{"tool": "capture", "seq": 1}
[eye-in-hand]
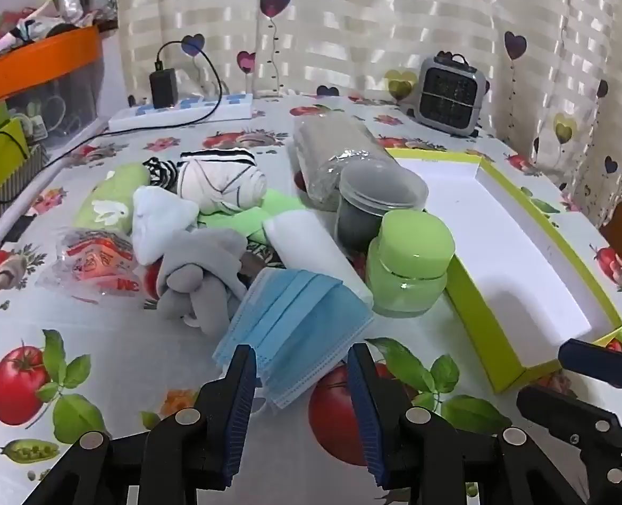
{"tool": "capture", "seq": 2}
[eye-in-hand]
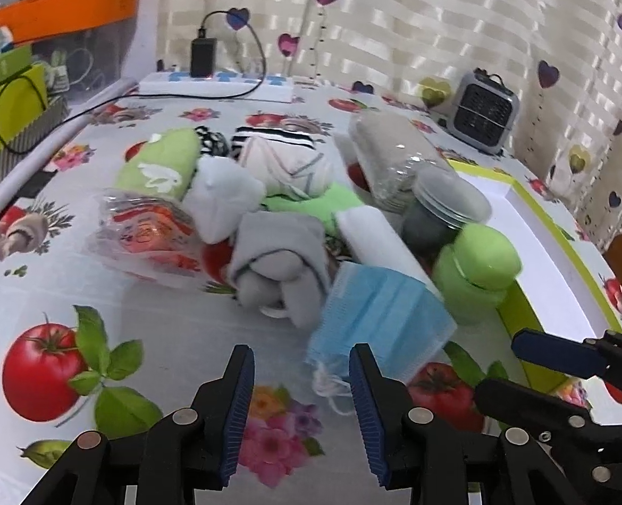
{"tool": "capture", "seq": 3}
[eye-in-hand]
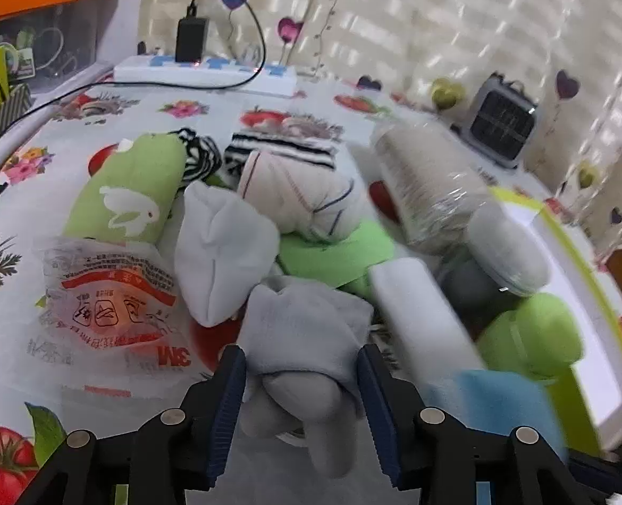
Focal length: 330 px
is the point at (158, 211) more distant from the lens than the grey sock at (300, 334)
yes
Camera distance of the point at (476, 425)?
9.8 cm
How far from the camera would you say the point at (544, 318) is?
14.3 cm
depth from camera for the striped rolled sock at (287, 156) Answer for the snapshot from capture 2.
25.9 cm
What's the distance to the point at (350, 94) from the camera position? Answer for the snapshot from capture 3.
49.5 cm
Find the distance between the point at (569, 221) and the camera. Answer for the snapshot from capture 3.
42.8 cm
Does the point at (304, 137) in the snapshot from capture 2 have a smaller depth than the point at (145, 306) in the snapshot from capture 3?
no
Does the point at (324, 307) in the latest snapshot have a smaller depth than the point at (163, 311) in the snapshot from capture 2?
yes
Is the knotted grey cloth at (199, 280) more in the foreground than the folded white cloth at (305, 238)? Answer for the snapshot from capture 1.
yes
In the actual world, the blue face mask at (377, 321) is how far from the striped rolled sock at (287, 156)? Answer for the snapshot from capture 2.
15.6 cm
